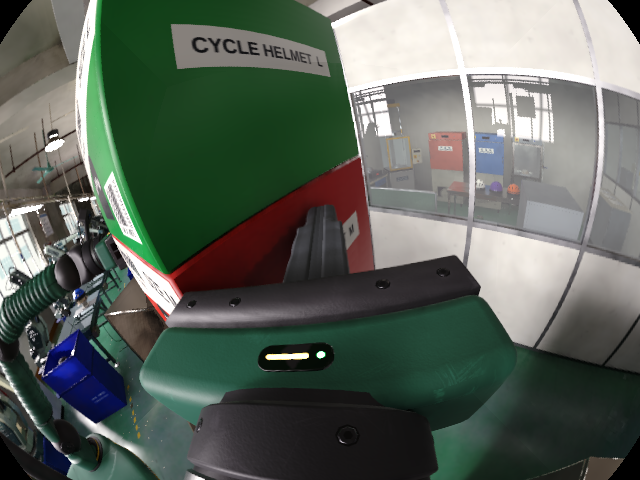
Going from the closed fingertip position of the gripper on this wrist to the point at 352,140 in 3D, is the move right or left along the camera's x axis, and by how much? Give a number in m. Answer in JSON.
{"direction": "right", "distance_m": 0.034}

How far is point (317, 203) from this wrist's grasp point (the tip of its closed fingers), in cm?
1.4

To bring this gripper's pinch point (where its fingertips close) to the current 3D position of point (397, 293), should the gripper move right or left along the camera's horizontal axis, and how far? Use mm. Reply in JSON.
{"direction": "right", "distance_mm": 20}

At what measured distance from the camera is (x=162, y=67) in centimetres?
6.5

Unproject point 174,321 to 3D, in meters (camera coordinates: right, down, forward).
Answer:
(-0.054, 0.030, 0.068)

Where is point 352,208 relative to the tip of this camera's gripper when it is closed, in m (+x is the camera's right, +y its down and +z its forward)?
(0.033, -0.018, 0.062)

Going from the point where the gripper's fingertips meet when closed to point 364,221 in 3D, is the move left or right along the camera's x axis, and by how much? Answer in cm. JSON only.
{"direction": "right", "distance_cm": 5.3}

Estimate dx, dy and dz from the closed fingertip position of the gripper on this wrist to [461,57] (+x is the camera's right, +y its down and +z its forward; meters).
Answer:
(0.860, -1.096, 0.678)

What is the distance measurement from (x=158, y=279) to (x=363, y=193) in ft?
0.77

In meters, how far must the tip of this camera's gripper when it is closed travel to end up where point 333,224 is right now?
0.04

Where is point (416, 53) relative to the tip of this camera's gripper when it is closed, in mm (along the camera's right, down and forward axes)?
(636, -1217, 855)

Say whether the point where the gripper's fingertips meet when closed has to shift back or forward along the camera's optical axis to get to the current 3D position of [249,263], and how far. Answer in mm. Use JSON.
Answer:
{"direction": "back", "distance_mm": 55}

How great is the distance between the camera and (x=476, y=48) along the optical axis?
0.76 m

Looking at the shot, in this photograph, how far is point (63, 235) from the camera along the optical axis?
469.8 cm

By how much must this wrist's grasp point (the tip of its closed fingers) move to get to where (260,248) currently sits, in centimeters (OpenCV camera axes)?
(-4.0, 2.2, -4.8)

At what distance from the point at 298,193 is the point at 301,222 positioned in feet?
0.07

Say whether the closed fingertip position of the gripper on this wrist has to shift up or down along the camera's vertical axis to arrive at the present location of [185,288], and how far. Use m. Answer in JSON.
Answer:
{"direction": "down", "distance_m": 0.041}

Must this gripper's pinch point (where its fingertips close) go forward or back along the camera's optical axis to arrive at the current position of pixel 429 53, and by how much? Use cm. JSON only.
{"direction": "forward", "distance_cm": 79.9}

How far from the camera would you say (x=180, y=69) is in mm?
73

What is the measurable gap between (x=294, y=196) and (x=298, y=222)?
0.78 inches
